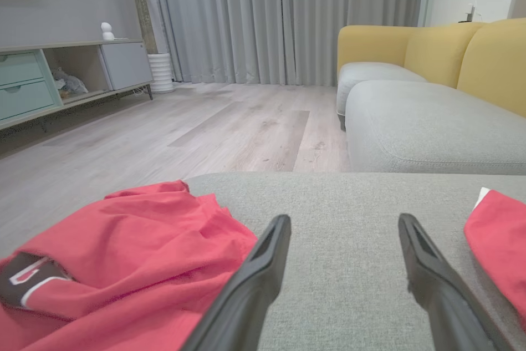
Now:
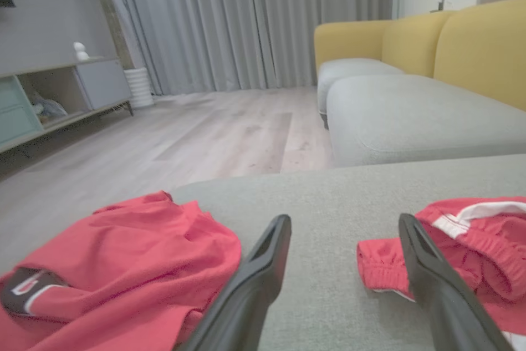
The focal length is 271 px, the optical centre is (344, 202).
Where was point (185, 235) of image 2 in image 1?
[201, 232]
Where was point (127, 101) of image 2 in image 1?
[147, 85]
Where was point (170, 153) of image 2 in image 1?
[185, 140]
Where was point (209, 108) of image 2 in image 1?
[228, 99]
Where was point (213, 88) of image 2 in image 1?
[233, 80]
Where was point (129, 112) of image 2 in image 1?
[148, 96]
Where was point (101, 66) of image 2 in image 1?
[125, 48]
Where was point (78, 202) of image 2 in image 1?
[90, 180]
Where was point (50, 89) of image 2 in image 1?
[73, 66]
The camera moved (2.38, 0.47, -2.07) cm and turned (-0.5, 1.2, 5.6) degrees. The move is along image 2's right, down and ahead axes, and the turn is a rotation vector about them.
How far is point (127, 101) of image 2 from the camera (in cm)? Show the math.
Match in image 1: (147, 85)
Lens distortion: too large to triangulate
Estimated depth ≈ 239.9 cm
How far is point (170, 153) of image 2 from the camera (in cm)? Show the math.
Match in image 1: (185, 140)
Lens distortion: small
Corrected for the turn = (185, 140) rotated by (0.5, -1.2, -5.6) degrees = (171, 153)
Shift in x = 171 - 170 = 1 px, too small to triangulate
Estimated depth ≈ 157.1 cm
